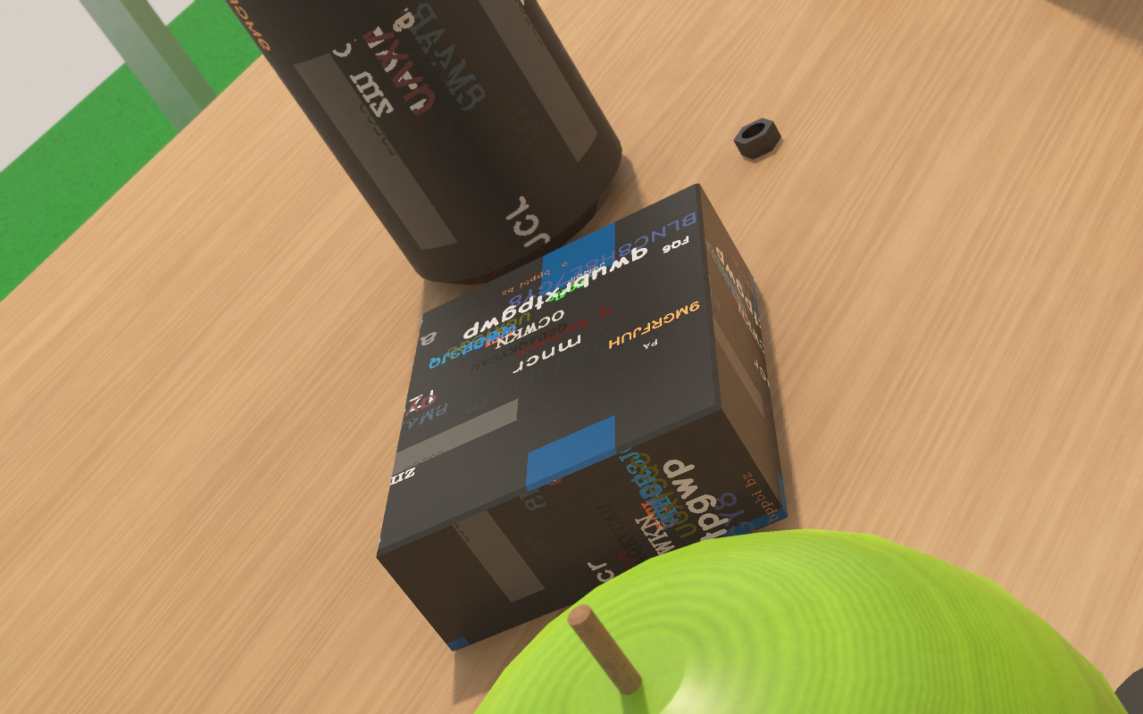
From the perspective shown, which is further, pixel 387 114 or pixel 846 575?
pixel 387 114

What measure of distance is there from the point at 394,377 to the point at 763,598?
258mm

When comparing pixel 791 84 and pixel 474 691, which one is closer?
pixel 474 691

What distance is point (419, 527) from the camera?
28.4 cm

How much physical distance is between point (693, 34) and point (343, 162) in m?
0.129

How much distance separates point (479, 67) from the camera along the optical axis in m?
0.381

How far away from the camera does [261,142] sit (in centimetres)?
62.2

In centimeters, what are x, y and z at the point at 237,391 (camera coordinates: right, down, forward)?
(-9.5, 1.0, 44.6)

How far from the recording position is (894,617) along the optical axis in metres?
0.149

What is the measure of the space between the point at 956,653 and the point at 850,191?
0.727 ft

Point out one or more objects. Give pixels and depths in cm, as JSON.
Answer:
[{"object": "box", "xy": [581, 423], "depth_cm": 28.3}]

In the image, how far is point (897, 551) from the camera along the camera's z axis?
16.3cm

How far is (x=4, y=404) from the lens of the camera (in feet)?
1.766

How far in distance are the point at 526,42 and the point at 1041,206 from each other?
139 mm

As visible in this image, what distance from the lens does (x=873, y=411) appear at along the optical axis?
29.0 centimetres

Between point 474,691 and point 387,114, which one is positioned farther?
point 387,114

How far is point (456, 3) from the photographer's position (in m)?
0.375

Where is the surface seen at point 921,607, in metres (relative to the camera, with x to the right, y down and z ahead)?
(0.034, 0.024, 0.151)
